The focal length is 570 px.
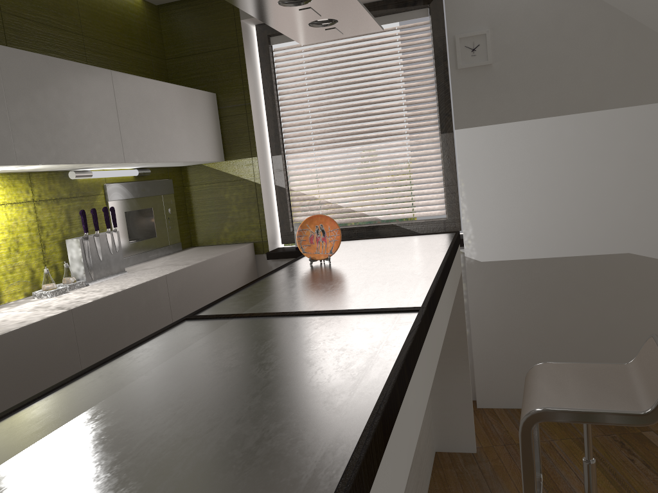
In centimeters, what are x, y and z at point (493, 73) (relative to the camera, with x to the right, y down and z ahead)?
(89, -94, 309)

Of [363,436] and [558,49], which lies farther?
[558,49]

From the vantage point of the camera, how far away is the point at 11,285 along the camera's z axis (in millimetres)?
2429

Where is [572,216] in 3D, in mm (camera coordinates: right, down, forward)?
(1321, -162, 3095)

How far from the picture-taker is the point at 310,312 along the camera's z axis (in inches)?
57.2

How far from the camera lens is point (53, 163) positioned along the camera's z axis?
225 cm

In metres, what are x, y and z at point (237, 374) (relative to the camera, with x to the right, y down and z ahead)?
(-0.17, 0.24, 1.05)

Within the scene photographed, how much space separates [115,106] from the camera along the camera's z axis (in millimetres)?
2658

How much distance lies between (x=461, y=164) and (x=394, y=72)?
12498 millimetres

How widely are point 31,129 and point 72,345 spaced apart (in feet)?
2.71

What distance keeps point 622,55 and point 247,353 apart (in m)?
2.69

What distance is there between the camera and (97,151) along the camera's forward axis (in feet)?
8.24

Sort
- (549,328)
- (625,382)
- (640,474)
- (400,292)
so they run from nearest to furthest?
(400,292) < (625,382) < (640,474) < (549,328)

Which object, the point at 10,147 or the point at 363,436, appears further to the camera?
the point at 10,147

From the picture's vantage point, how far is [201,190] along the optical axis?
3794 mm

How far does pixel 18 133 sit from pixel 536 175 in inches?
98.1

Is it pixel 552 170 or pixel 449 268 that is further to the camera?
pixel 552 170

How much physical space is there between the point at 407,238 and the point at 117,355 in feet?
5.65

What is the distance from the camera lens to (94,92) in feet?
8.27

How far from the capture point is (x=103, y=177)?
9.88 ft

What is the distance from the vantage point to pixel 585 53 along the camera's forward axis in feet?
9.71

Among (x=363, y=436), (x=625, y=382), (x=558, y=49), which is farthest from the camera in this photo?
(x=558, y=49)

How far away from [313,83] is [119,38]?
118cm
